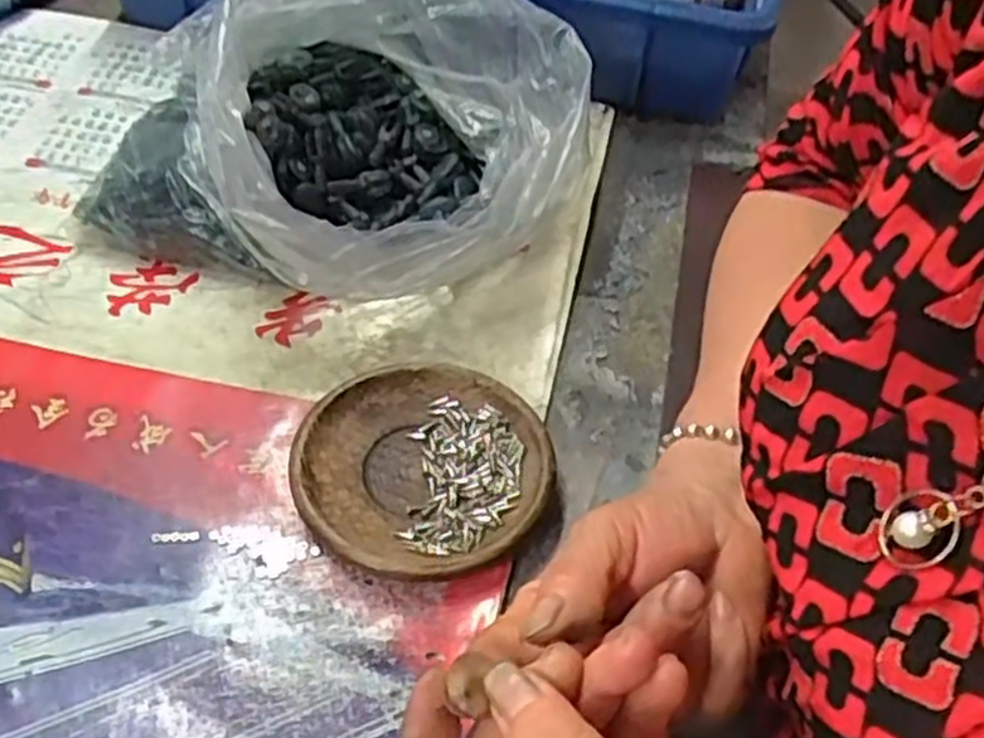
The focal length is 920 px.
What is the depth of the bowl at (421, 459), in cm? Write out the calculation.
Edge pixels: (288, 471), (555, 471)
True size ≈ 12.3 cm
Apparent size = 555 − 288 = 267 px
Depth = focal length × true size / apparent size = 920 × 12.3 / 267 = 42.4 cm
